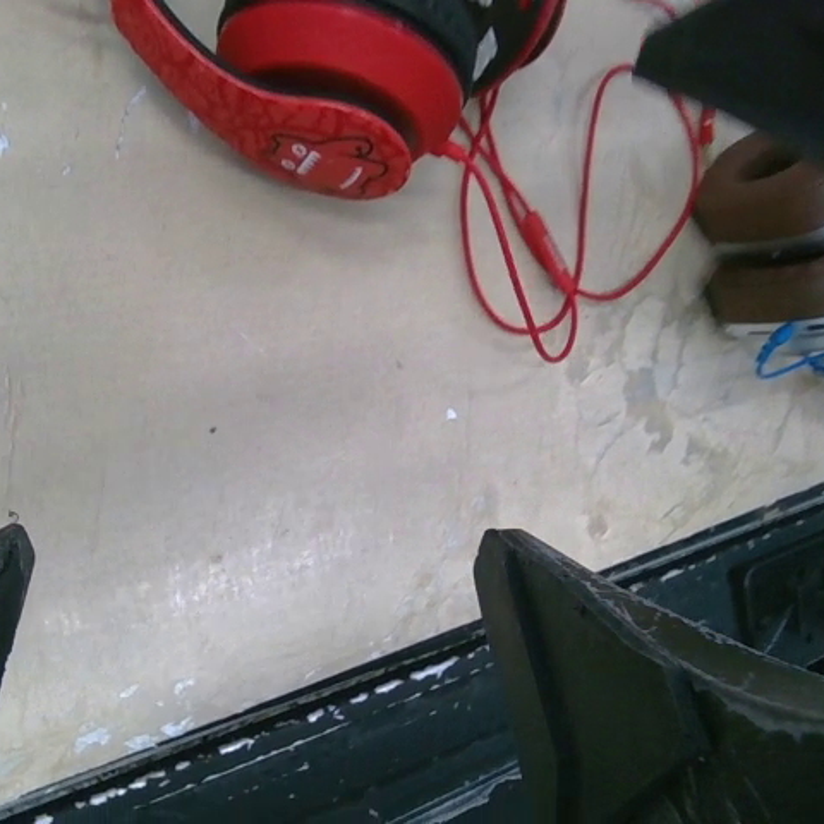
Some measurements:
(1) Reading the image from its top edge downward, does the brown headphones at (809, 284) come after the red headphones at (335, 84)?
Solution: Yes.
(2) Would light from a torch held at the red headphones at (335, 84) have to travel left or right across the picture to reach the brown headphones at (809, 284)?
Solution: Right.
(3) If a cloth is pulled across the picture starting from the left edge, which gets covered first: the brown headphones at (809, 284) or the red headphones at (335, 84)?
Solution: The red headphones.
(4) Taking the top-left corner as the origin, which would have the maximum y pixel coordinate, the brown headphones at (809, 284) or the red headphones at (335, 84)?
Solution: The brown headphones.
